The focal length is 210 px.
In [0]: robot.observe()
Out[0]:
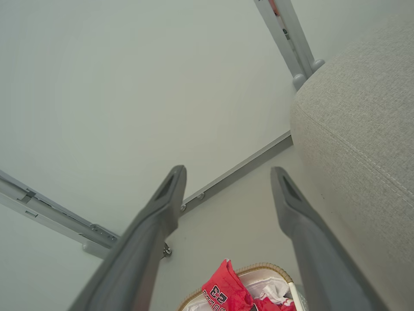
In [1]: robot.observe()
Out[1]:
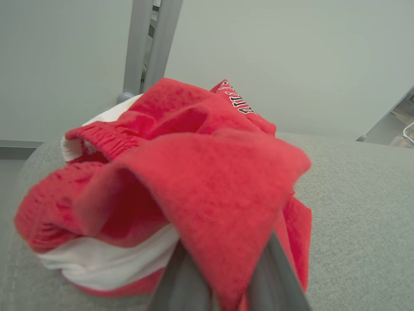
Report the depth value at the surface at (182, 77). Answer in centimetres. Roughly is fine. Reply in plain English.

The camera depth at the surface at (182, 77) is 52 cm.

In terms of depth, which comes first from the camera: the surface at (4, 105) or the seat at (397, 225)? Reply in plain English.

Of the two, the surface at (4, 105) and the seat at (397, 225), the one nearest the camera is the seat at (397, 225).

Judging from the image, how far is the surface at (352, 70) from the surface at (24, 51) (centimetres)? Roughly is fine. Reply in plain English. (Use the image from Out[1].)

Taking depth into account, the surface at (352, 70) and the surface at (24, 51) are 83 cm apart.

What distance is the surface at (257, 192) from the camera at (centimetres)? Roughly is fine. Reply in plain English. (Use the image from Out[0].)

Looking through the camera, the surface at (257, 192) is about 78 cm away.

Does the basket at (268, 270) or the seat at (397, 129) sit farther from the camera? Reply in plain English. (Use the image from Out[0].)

Measured from the camera, the farther of the basket at (268, 270) and the seat at (397, 129) is the basket.

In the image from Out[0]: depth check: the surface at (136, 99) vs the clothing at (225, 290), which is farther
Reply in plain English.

Between the surface at (136, 99) and the clothing at (225, 290), the object deeper in the scene is the surface at (136, 99).

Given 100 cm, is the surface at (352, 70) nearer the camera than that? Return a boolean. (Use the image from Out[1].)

true

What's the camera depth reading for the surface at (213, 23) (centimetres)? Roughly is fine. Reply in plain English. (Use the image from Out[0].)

The z-distance from the camera to the surface at (213, 23) is 59 cm.

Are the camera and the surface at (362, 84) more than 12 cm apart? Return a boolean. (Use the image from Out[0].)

true

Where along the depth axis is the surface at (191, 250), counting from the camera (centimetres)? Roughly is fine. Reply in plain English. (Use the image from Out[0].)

The distance from the camera to the surface at (191, 250) is 80 cm.

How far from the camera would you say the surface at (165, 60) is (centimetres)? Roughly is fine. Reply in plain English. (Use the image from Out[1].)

The surface at (165, 60) is at a depth of 48 cm.

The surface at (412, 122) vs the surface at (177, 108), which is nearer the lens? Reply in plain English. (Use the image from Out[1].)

For the surface at (412, 122) versus the surface at (177, 108), closer to the camera is the surface at (177, 108).

